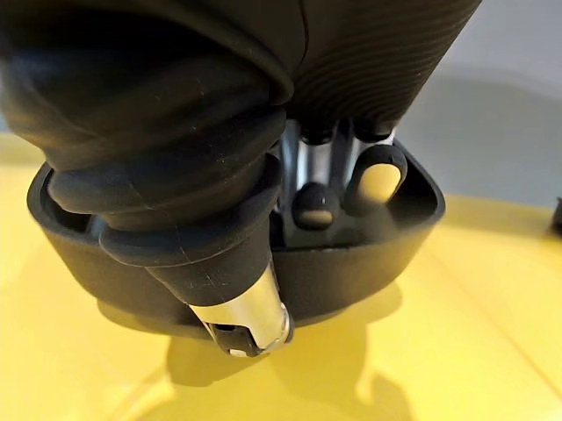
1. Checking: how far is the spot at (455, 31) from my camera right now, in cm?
about 6.5 centimetres
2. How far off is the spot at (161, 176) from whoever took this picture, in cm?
about 5.6 centimetres
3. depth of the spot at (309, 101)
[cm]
about 8.6 centimetres
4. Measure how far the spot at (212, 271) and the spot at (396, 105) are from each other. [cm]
about 7.3 centimetres
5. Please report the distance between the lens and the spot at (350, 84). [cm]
about 7.6 centimetres
